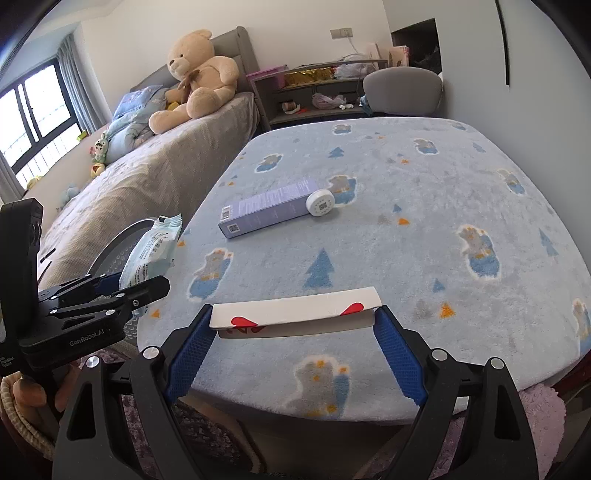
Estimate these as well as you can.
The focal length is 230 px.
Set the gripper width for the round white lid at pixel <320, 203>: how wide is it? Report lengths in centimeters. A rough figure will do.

About 4 cm.

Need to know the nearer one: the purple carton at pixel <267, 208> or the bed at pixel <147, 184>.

The purple carton.

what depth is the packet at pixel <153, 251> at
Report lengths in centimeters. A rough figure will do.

About 16 cm.

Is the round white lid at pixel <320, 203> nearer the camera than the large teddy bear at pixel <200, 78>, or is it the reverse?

The round white lid.

